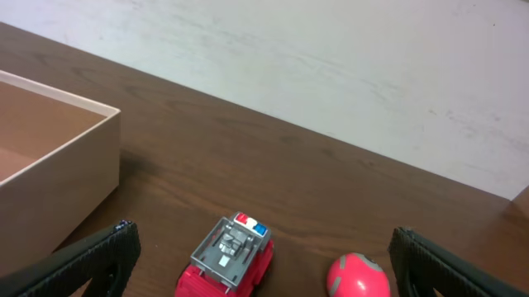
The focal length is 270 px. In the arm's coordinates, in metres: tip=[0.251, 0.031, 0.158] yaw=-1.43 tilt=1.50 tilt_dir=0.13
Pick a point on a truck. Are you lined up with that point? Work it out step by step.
Truck: at (227, 260)
Where the gripper would land if lowered straight down: below the picture
Error right in the picture ≈ -0.004 m
Error up in the picture ≈ 0.064 m
Picture right, in the arm's axes = (cos(yaw), sin(yaw)) = (cos(-1.43), sin(-1.43)) = (0.140, -0.990)
Picture up, in the arm's axes = (-sin(yaw), cos(yaw)) = (0.990, 0.140)
Move = error right × picture right + error up × picture up = -0.004 × (0.140, -0.990) + 0.064 × (0.990, 0.140) = (0.063, 0.013) m
Goal = tip + move = (0.251, 0.031) + (0.063, 0.013) = (0.314, 0.044) m
Distance to move = √(0.063² + 0.013²) = 0.064 m
Lined up (within 0.02 m)? 0.064 ≥ 0.02, so no
